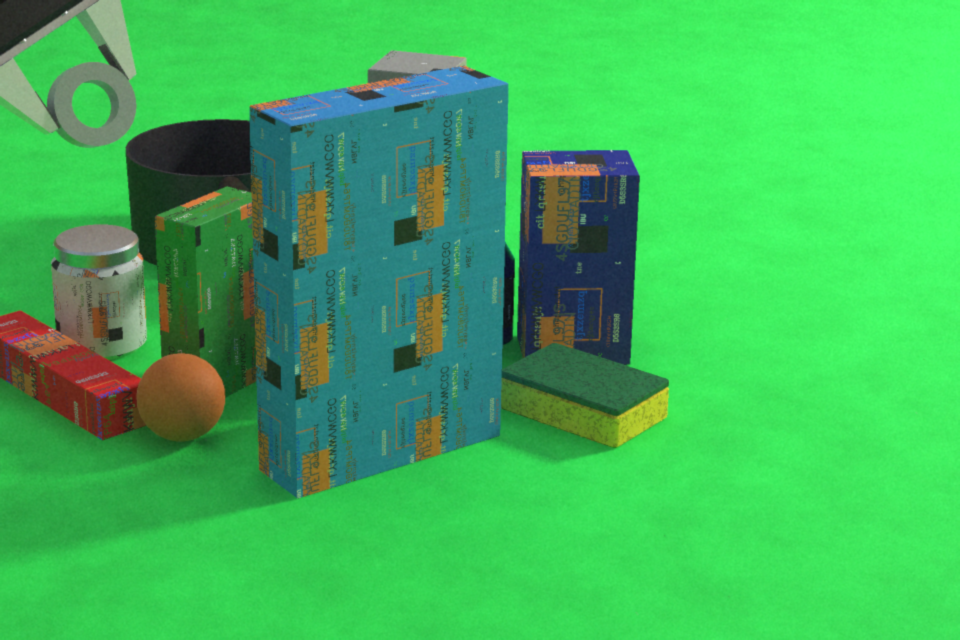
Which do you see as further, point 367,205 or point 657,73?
point 657,73

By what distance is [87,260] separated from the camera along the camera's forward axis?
1.68 meters

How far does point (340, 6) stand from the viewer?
2789 mm

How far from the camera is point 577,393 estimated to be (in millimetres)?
1594

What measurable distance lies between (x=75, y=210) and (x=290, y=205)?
27.08 inches

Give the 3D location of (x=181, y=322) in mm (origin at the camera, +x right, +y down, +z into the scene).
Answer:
(-232, 2, 1612)

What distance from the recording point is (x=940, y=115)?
2.38 metres

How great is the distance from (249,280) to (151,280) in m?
0.26

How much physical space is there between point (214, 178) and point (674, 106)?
722mm

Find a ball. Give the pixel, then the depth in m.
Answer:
[180, 397], 1.543 m

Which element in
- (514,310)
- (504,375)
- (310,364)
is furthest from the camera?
(514,310)

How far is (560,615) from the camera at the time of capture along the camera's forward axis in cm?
135.8

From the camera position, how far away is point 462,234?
1.51m

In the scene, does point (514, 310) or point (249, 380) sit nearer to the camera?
point (249, 380)

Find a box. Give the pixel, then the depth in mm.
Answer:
[209, 284], 1602 mm

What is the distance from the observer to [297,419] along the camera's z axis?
1.48m

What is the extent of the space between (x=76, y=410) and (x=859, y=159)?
3.252 ft

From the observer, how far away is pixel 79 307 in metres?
1.69

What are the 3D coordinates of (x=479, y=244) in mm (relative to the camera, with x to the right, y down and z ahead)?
(0, -55, 1522)
